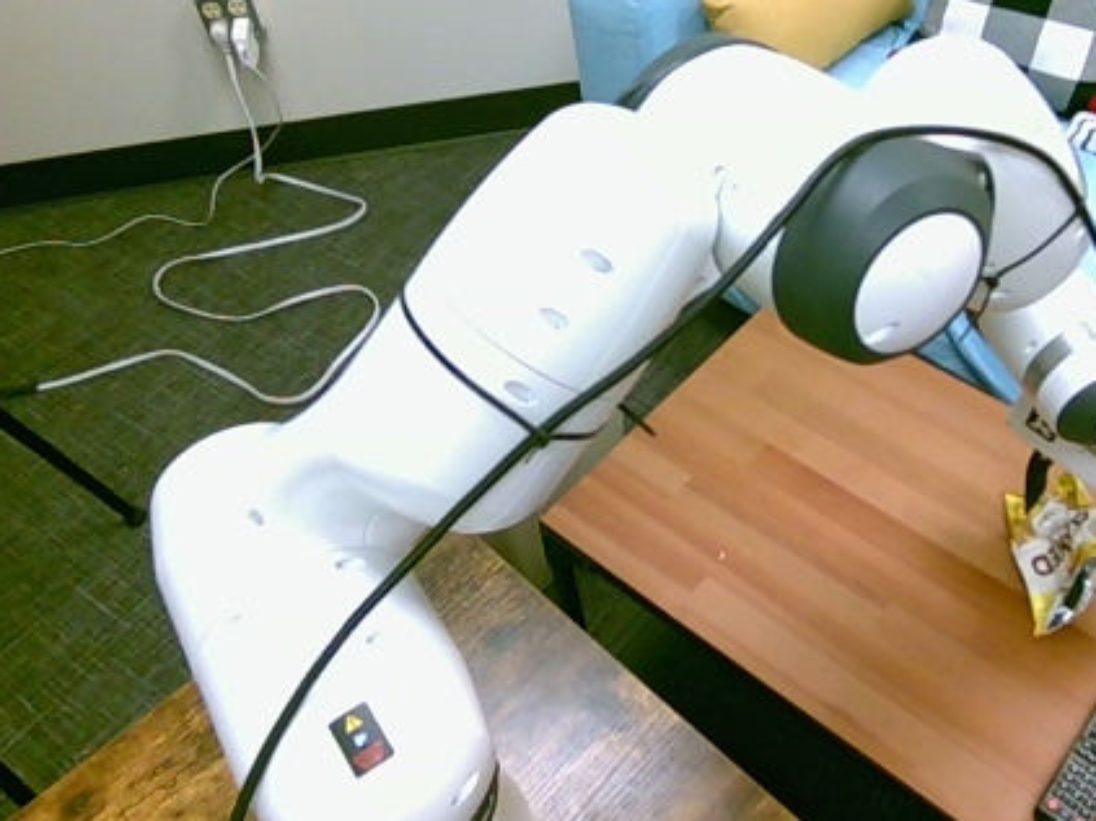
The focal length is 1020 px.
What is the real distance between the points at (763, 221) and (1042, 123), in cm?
17.4
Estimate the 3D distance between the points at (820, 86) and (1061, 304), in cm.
38.3
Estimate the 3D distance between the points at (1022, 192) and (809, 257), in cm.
15.9
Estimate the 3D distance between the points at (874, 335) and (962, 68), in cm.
16.0
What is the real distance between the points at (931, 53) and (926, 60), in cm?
0.7
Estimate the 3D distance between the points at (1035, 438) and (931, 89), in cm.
53.6
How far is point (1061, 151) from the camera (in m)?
0.54
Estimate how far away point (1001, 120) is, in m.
0.50
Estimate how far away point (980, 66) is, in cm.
51.1
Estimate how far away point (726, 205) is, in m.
0.47
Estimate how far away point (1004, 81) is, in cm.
50.8
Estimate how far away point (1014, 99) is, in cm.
50.7
